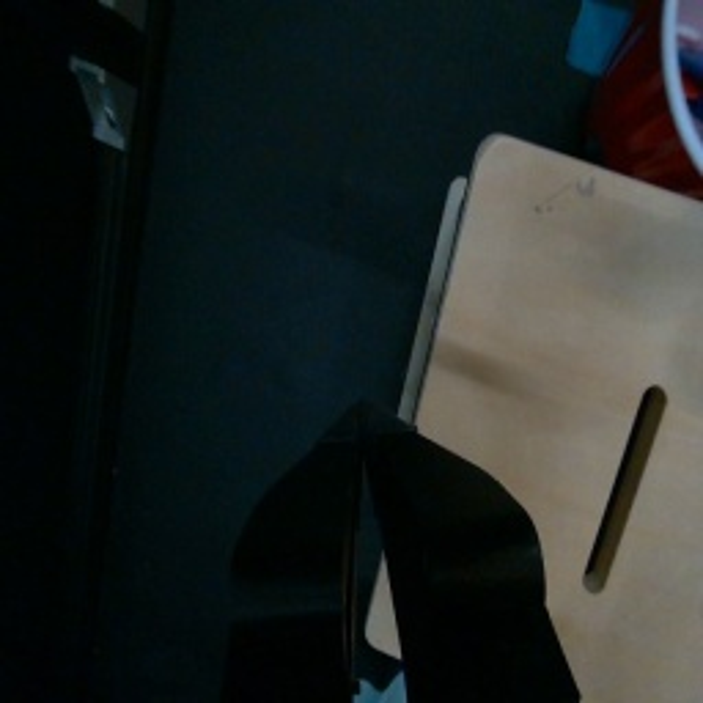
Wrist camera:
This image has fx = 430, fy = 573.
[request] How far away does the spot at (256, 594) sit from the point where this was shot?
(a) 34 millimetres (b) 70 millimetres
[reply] (b)
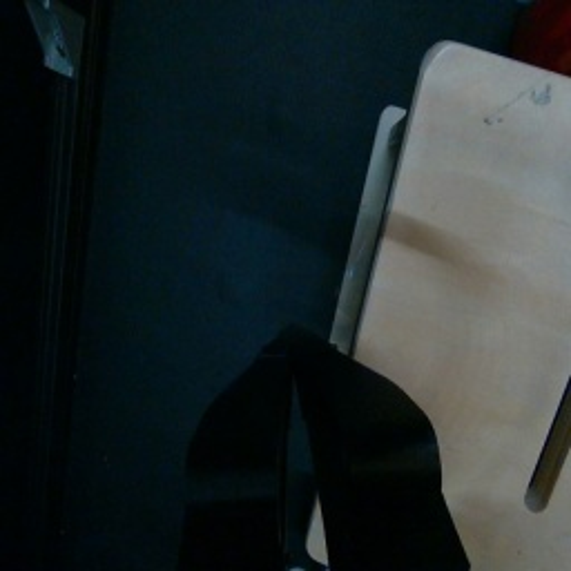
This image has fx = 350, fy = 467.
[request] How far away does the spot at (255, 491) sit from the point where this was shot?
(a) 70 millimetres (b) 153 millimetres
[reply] (a)
